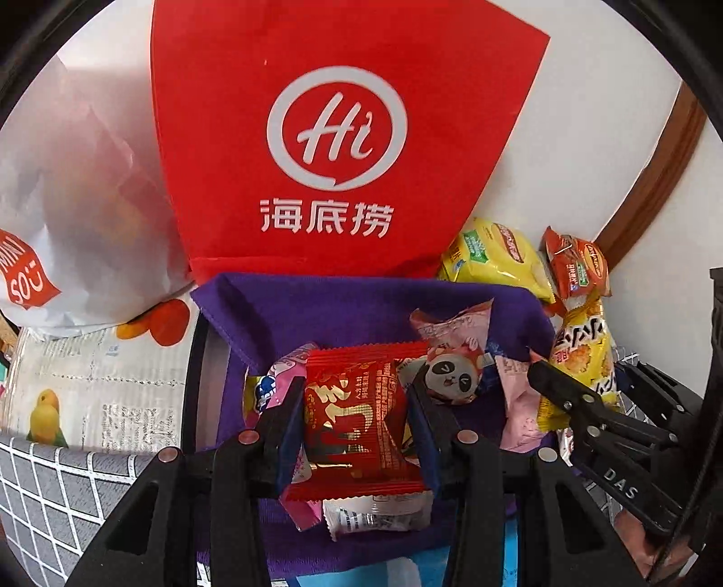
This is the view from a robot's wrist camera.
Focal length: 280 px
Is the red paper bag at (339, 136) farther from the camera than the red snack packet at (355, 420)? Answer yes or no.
yes

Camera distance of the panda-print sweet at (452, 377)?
18.6 cm

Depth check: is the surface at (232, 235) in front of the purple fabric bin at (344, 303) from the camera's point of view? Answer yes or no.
yes

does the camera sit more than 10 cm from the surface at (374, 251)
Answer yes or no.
yes

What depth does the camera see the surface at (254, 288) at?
21.3 cm

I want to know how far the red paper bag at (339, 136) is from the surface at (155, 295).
20.5 cm

